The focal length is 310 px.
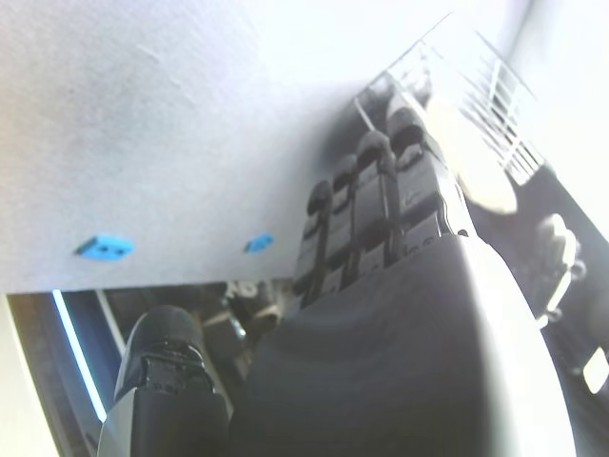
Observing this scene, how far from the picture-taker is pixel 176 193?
0.308 metres

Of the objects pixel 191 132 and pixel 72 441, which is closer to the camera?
pixel 191 132

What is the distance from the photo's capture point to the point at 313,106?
306 millimetres

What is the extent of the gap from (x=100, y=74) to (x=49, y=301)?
1.675 feet

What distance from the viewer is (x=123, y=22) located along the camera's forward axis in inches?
6.29

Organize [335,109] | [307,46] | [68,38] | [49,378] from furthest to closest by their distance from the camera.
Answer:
[49,378], [335,109], [307,46], [68,38]

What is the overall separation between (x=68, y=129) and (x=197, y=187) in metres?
0.130

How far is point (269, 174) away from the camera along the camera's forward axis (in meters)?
0.371

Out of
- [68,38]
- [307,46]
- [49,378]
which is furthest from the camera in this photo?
[49,378]

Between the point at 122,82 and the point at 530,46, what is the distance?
46.5 centimetres

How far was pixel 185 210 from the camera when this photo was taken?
0.341 m

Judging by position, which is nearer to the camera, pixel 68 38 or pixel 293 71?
pixel 68 38

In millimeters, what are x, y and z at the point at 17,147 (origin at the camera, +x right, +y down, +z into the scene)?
(-186, -58, 184)

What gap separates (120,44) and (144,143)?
3.11 inches

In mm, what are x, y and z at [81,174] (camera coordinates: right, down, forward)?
(-180, -50, 228)

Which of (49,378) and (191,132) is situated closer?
(191,132)

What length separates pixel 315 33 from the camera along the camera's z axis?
9.23 inches

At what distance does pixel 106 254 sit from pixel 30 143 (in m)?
0.156

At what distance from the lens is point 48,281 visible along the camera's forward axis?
0.311 meters

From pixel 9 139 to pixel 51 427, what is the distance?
44.2 centimetres

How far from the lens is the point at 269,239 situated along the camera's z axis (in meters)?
0.551

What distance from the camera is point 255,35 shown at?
20.9 cm

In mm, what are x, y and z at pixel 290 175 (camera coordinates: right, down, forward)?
(-45, -87, 401)
